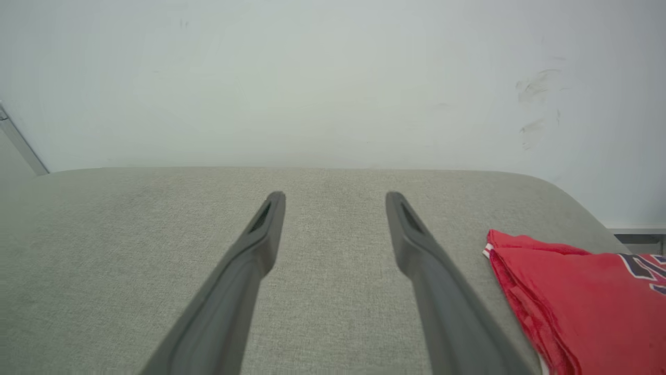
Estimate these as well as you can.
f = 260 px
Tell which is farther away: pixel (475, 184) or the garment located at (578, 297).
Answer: pixel (475, 184)
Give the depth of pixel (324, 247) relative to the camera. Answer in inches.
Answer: 11.9
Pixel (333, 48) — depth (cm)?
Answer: 52.2
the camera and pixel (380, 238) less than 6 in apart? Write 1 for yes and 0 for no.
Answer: 0
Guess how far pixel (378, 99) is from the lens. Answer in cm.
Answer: 56.6
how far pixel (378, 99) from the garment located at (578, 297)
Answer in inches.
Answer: 18.5
